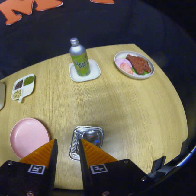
Operator: what is distance of the point at (1, 81) to the camera
Reply in plain English.
Robot: About 49.9 centimetres.
Operator: What is the distance between the camera and the wooden table at (129, 115)? Reply in plain English.
Robot: Depth: 33.4 centimetres.
Operator: Is the coaster at (94, 71) less than 90 centimetres out from the lens? True or false?
Robot: true
Operator: The point at (102, 115) vs the point at (54, 57): is the first one farther from the camera? True or false?
Robot: false
